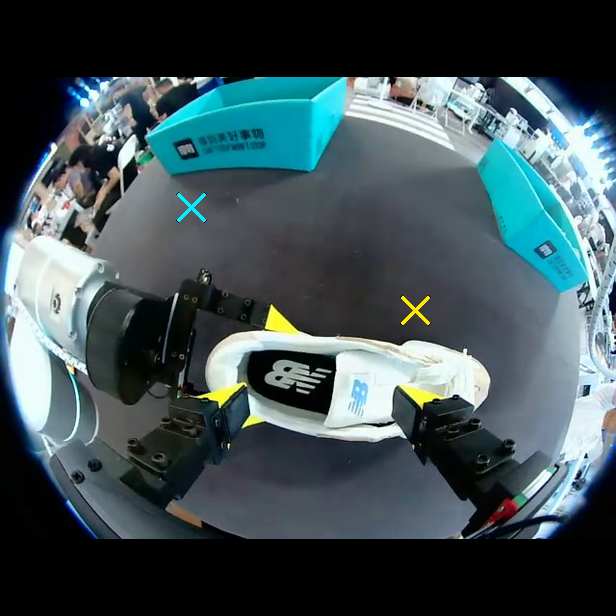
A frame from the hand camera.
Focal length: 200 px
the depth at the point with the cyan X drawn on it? 0.27m
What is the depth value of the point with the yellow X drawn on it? 0.24m
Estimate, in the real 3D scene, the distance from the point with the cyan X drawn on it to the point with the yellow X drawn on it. 0.40m
